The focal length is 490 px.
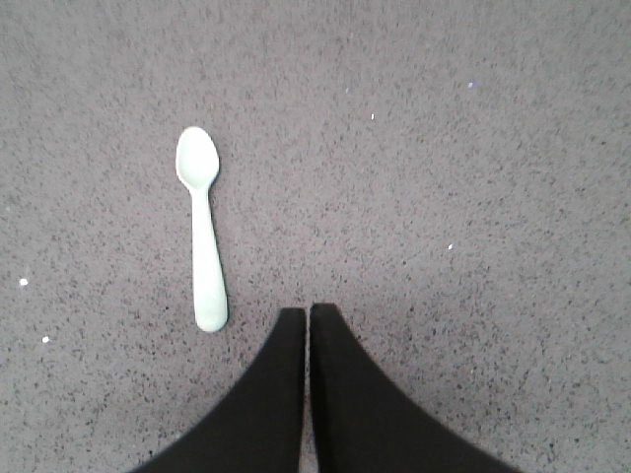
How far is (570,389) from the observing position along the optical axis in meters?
0.308

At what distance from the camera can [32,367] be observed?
0.324 meters

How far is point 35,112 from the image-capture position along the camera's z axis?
408 mm

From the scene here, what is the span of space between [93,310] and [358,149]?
0.227 metres

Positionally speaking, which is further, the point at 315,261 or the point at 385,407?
the point at 315,261

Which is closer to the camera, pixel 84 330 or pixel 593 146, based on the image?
pixel 84 330

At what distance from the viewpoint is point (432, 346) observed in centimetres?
32.1

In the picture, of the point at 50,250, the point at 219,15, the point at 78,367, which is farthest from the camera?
the point at 219,15

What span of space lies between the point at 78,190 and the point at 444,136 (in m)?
0.287

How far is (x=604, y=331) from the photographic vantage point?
0.322 metres

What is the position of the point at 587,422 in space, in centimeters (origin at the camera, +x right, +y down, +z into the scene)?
(17.3, 12.6, 30.0)

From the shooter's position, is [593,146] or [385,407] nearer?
[385,407]

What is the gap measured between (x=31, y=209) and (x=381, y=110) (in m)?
0.282

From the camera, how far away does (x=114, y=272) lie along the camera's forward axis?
1.144ft

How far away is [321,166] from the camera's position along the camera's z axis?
0.379 metres

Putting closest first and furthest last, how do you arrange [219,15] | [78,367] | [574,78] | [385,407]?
[385,407]
[78,367]
[574,78]
[219,15]

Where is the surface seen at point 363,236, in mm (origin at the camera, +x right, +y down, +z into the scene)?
(43, 15, 354)

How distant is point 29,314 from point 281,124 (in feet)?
0.753

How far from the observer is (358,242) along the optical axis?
352 mm

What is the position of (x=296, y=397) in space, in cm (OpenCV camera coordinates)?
(-0.1, 2.9, 7.9)

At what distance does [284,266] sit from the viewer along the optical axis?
1.137ft

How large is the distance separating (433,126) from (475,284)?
0.131m

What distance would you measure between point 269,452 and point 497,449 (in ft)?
0.937
